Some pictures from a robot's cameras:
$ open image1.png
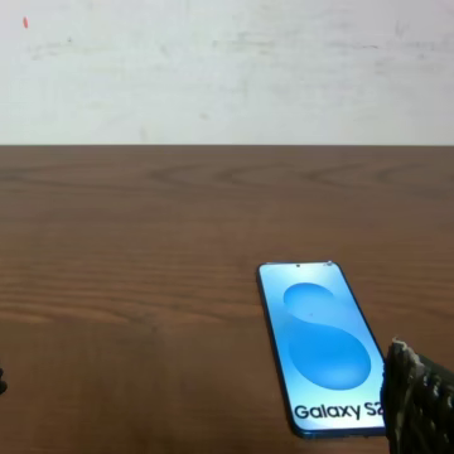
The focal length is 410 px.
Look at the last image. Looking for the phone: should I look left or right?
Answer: right
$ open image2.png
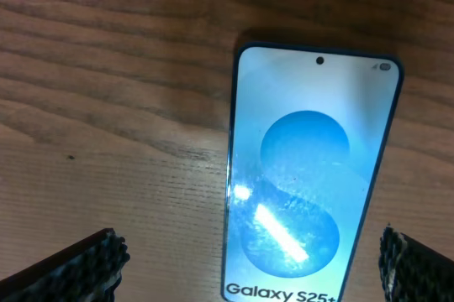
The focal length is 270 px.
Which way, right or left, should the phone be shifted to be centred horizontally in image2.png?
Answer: left
